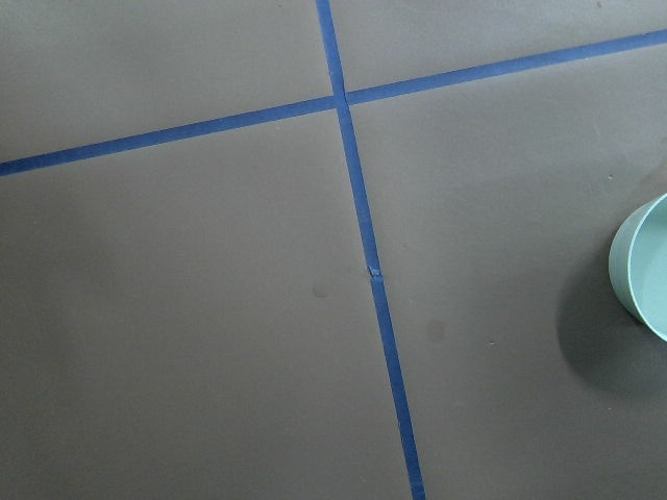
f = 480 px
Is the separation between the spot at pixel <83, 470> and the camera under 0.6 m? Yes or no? Yes
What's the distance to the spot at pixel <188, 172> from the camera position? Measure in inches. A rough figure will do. Around 14 in.
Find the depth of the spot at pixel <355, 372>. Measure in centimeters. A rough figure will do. The depth is 37 cm.
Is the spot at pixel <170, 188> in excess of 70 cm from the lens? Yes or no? No
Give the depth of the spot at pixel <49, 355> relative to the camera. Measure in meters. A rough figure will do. 0.37 m from the camera.
